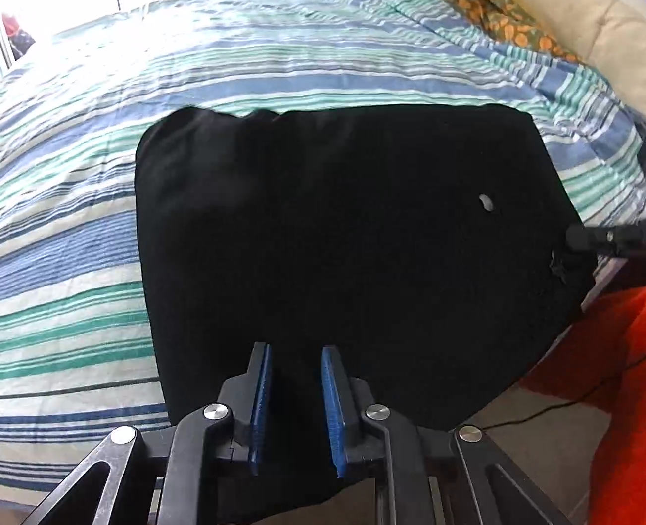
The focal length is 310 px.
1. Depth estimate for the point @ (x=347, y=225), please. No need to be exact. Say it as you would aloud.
Six inches
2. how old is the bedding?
can't tell from a photo
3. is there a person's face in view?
No, no face is visible.
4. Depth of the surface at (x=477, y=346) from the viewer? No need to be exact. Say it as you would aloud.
Five inches
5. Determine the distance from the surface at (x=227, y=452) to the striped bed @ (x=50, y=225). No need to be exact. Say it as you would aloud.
Nine inches
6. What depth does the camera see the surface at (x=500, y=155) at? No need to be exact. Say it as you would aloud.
Eight inches
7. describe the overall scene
A black piece of fabric is spread over the edge of a bed with striped bedding, with the gripper's two fingers in front of it. Something bright orange-red is at the lower right, along with a thin dark cable. A patterned orange fabric is visible at the top right.
